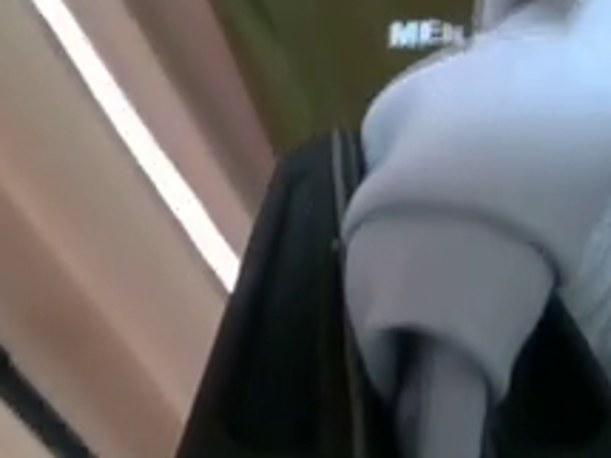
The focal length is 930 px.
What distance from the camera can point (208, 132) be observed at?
754 millimetres

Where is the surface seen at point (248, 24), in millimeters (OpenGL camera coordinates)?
(-44, 157, -709)

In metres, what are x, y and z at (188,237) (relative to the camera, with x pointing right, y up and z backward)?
(-0.102, -0.008, -0.812)

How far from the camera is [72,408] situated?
900 millimetres

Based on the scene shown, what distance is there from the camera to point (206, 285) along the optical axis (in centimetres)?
84.7

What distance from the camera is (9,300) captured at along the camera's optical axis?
2.702 feet

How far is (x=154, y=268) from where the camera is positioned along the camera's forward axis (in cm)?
83.8

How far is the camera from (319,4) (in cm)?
64.8

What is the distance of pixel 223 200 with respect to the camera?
79.2cm

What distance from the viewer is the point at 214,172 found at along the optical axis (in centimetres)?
77.3

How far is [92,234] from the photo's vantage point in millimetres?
814
